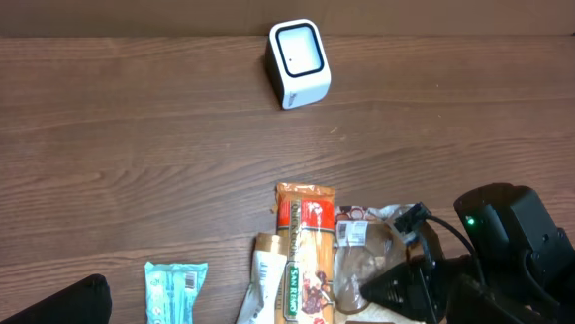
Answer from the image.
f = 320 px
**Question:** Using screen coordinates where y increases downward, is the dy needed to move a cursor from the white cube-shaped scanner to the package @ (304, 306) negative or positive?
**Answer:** Positive

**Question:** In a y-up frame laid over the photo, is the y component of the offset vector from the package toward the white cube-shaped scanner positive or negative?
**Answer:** Positive

